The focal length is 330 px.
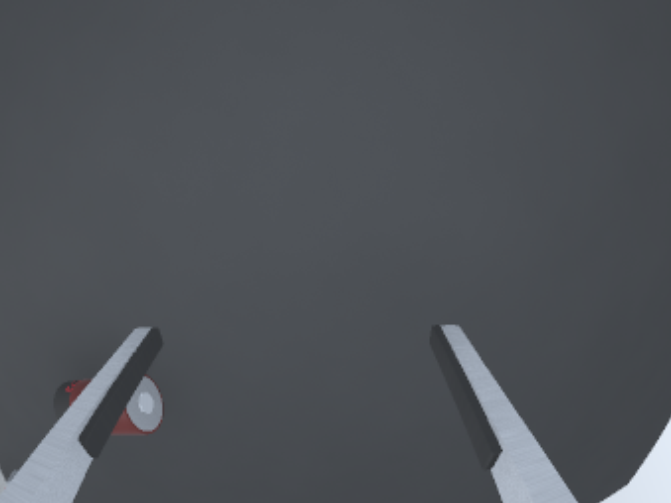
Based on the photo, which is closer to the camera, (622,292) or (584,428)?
(622,292)

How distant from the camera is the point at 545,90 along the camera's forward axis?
89mm

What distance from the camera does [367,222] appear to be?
4.03 inches

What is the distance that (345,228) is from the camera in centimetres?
10.3

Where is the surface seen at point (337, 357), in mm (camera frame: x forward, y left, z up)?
(119, -1, -39)

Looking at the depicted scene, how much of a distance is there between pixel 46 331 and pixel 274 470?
0.433 feet

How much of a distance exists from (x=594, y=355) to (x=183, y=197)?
19.9cm

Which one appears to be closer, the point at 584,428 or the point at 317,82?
the point at 317,82

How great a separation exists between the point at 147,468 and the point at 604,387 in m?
0.27

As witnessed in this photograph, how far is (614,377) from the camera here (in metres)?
0.14

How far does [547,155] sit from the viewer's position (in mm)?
97

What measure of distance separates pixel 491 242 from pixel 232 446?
14.4cm

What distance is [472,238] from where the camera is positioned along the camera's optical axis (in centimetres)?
10.6

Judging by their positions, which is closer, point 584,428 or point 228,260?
point 228,260

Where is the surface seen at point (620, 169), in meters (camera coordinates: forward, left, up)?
(0.099, -0.118, 0.033)

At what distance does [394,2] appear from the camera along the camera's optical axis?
0.262ft

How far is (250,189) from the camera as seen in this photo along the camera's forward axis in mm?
97
